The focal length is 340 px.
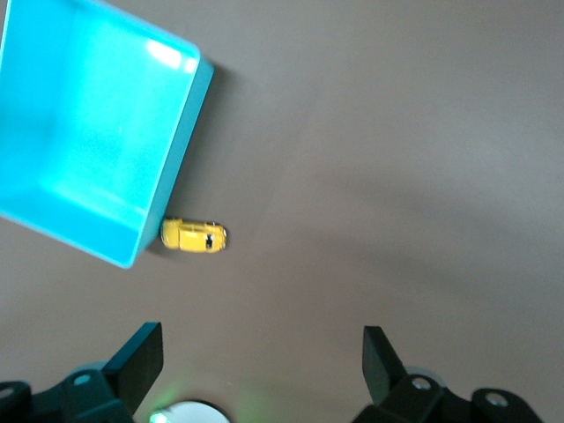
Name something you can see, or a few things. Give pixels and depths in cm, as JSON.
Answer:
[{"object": "yellow beetle car", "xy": [194, 237], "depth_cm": 55.3}, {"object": "bin", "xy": [88, 131], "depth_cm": 55.2}]

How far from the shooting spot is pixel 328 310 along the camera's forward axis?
607mm

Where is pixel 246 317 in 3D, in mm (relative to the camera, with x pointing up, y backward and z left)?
(-187, -624, 70)

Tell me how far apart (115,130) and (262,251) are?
1.019 feet

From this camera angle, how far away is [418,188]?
53.8cm

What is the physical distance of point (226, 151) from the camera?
545mm

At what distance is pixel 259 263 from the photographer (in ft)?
1.95

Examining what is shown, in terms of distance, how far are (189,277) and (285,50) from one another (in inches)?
16.03

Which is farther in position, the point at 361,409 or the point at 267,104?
the point at 361,409

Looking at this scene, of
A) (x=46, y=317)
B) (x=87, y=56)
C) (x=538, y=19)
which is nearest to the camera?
(x=538, y=19)

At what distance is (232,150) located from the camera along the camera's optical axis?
0.54 m

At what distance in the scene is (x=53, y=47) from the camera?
0.50 metres

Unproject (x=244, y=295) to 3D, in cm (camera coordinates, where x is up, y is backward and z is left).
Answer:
(-14.4, -61.2, 7.2)

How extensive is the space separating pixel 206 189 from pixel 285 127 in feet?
0.54

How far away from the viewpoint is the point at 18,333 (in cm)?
67.0

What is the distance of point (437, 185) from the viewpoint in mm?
534

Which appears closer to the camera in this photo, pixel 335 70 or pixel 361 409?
pixel 335 70

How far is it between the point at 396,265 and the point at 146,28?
0.51 metres
